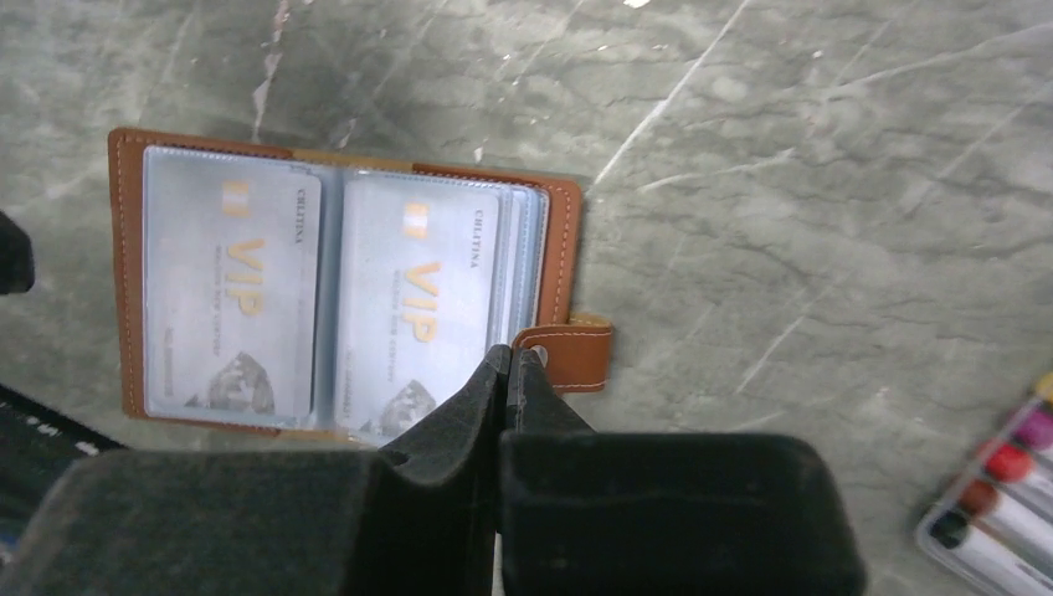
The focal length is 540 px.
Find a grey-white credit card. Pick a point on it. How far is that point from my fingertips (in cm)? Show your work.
Where the fingertips would meet: at (515, 363), depth ~ 14.9 cm
Grey-white credit card: at (231, 210), depth ~ 17.8 cm
Ahead = object depth - fingertip depth = 17.8 - 14.9 = 2.9 cm
Right of the fingertips ~ -9.6 cm
Down from the fingertips ~ -4.7 cm
Straight-line distance = sqrt(ahead**2 + right**2 + down**2) = sqrt(2.9**2 + (-9.6)**2 + (-4.7)**2) = 11.1 cm
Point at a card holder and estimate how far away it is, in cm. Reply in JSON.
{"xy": [571, 335], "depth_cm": 17.3}
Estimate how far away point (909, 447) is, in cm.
16.3
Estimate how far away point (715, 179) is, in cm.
16.5
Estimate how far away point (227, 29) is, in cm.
19.3
